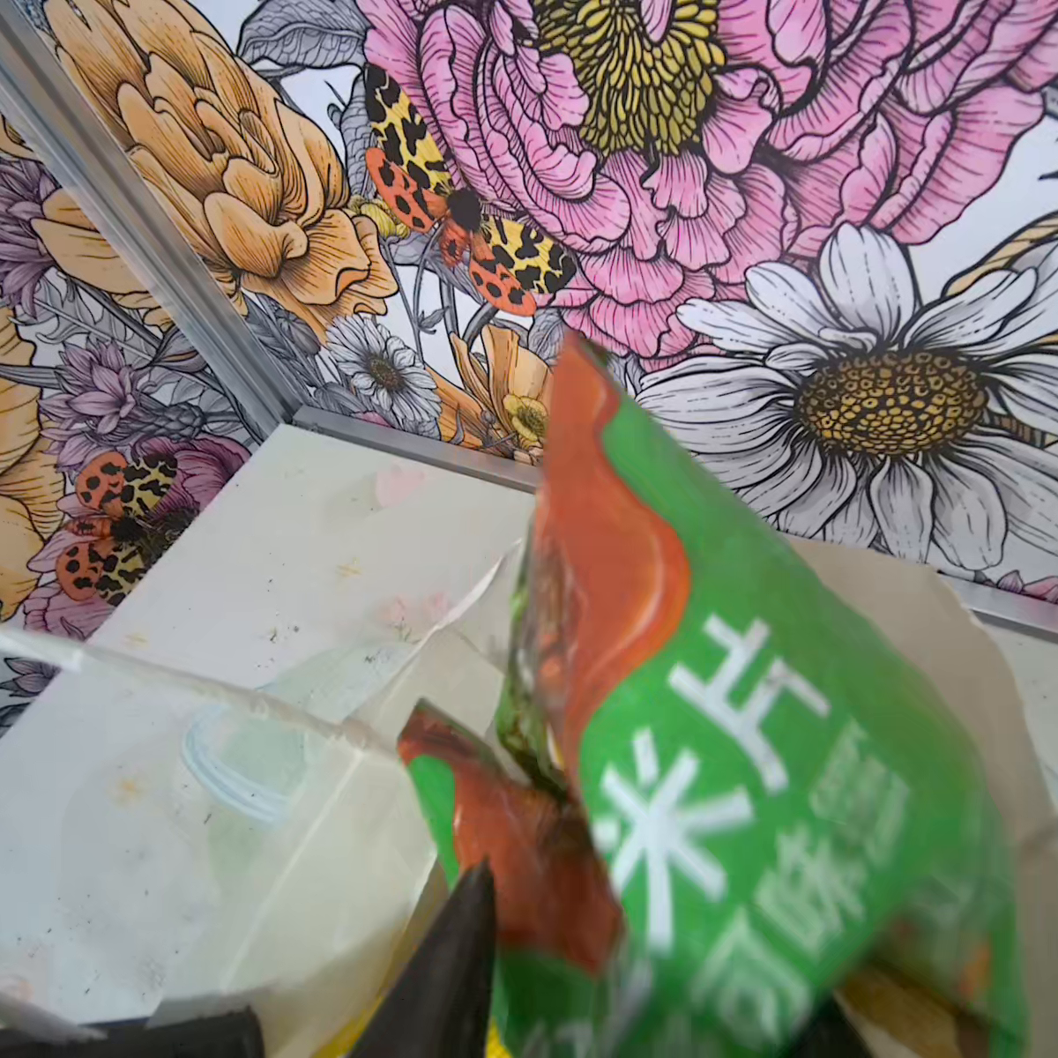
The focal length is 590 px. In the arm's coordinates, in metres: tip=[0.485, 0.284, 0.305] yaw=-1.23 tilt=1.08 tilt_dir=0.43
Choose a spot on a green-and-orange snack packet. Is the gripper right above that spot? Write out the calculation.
Green-and-orange snack packet: pixel (694, 670)
Where the gripper would land: (686, 973)
Offset right in the image: about 0.018 m
Offset up in the image: about 0.016 m
Image right, in the arm's axes = (cos(yaw), sin(yaw)) = (cos(-1.23), sin(-1.23)) = (0.334, -0.942)
Image up, in the arm's axes = (-sin(yaw), cos(yaw)) = (0.942, 0.334)
Move = offset right * image right + offset up * image up = 0.018 * (0.334, -0.942) + 0.016 * (0.942, 0.334) = (0.021, -0.012) m
New position = tip + move = (0.485, 0.284) + (0.021, -0.012) = (0.506, 0.272) m
Distance to move = sqrt(0.021^2 + (-0.012)^2) = 0.024 m
Lined up (within 0.02 m)? 0.024 >= 0.02, so no
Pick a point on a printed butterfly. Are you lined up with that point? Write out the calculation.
Printed butterfly: pixel (517, 262)
Where the gripper would land: (686, 973)
Offset right in the image: about -0.072 m
Offset up in the image: about 0.371 m
Image right, in the arm's axes = (cos(yaw), sin(yaw)) = (cos(-1.23), sin(-1.23)) = (0.334, -0.942)
Image up, in the arm's axes = (-sin(yaw), cos(yaw)) = (0.942, 0.334)
Move = offset right * image right + offset up * image up = -0.072 * (0.334, -0.942) + 0.371 * (0.942, 0.334) = (0.325, 0.192) m
New position = tip + move = (0.485, 0.284) + (0.325, 0.192) = (0.810, 0.476) m
Distance to move = sqrt(0.325^2 + 0.192^2) = 0.377 m
Lined up (within 0.02 m)? 0.377 >= 0.02, so no
